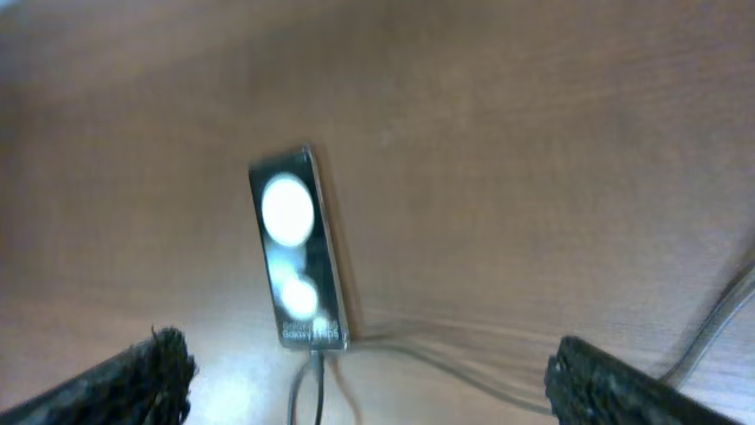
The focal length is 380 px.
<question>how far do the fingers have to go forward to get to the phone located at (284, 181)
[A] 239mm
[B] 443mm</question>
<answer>A</answer>
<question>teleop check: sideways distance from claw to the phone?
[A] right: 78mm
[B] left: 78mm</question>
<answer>B</answer>
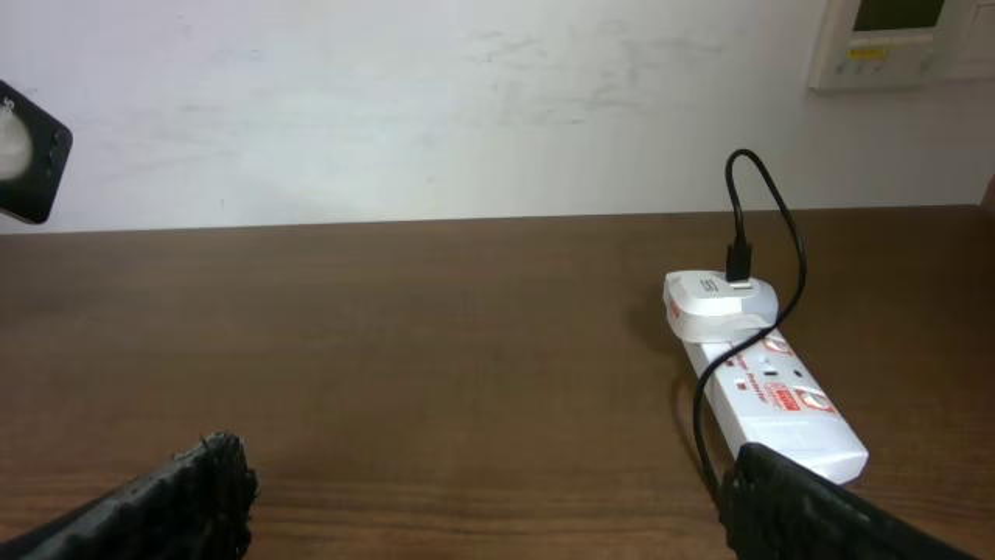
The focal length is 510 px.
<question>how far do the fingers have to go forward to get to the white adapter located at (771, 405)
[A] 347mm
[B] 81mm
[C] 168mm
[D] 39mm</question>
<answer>C</answer>
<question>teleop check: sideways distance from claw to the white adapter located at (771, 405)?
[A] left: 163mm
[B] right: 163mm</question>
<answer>B</answer>
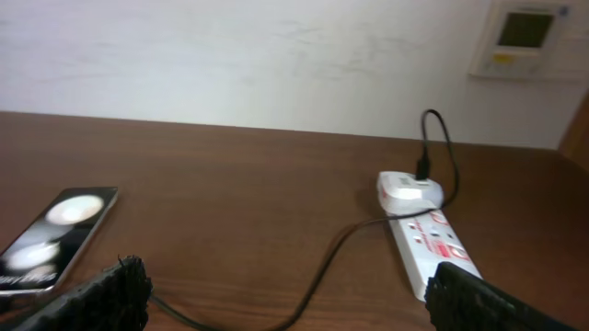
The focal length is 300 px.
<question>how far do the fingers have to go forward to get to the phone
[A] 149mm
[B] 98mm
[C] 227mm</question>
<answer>A</answer>
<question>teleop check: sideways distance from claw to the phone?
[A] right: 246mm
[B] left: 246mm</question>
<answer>B</answer>
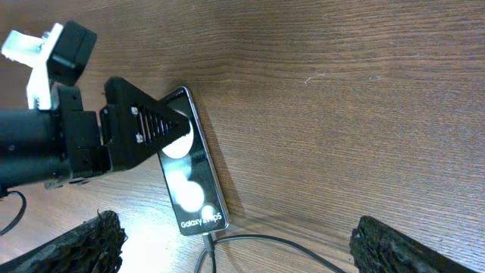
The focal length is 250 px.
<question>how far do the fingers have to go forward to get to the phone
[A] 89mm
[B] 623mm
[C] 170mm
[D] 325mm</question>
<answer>C</answer>
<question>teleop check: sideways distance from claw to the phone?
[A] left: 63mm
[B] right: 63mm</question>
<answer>A</answer>
